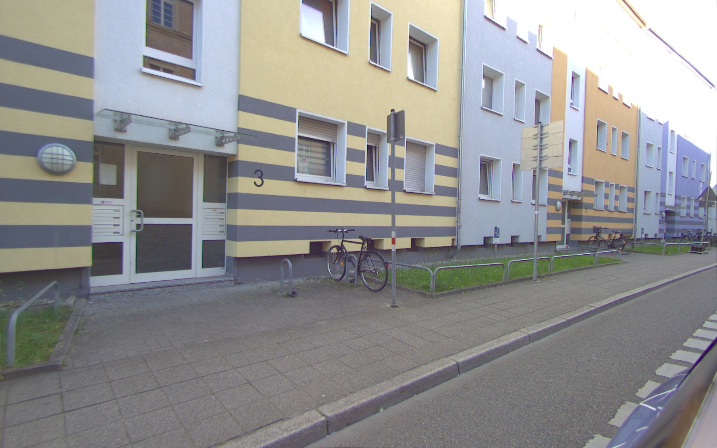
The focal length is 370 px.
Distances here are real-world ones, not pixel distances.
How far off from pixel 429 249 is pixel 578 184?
992 centimetres

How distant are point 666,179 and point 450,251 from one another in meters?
21.4

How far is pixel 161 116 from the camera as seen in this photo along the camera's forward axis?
5.74 meters

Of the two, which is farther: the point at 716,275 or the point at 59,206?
the point at 716,275

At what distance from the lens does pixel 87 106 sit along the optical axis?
16.5 feet

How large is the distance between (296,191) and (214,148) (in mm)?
1726

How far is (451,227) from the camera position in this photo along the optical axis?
1077 cm

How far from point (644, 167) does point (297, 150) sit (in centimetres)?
2274

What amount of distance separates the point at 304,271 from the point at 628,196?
20484 millimetres

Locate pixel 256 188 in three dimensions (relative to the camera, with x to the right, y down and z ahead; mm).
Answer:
(-1767, -548, 6767)

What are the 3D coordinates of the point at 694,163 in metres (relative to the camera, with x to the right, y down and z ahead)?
(24.61, -3.92, 26.74)

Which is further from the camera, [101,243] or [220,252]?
[220,252]

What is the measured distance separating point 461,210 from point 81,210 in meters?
8.87

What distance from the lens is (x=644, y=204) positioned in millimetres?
21448

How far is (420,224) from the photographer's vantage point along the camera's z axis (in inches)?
387

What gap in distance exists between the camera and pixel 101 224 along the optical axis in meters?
5.59

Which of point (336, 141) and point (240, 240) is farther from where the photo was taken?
point (336, 141)

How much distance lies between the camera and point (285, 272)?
24.3 feet

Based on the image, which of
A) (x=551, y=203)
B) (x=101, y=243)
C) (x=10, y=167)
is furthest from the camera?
(x=551, y=203)

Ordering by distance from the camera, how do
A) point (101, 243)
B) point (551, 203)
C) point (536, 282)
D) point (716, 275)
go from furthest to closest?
point (551, 203) → point (716, 275) → point (536, 282) → point (101, 243)

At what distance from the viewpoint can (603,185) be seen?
718 inches

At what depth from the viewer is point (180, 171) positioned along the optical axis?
785cm

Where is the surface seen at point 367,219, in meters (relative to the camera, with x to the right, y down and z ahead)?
(0.32, 0.00, 8.60)
